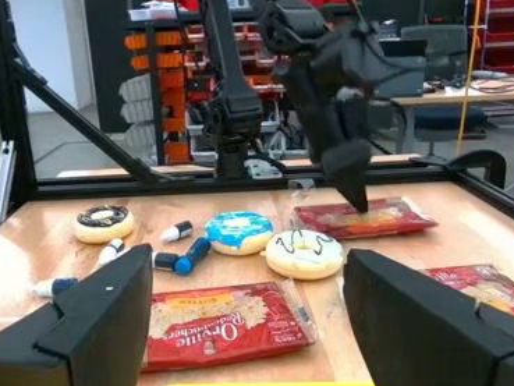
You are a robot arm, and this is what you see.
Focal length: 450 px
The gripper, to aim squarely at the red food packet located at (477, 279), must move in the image down.
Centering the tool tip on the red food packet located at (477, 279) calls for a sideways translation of 24.8 centimeters right.
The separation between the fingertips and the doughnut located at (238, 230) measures 43.3 centimeters.
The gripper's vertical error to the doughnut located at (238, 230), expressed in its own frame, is 18.3 centimeters down.
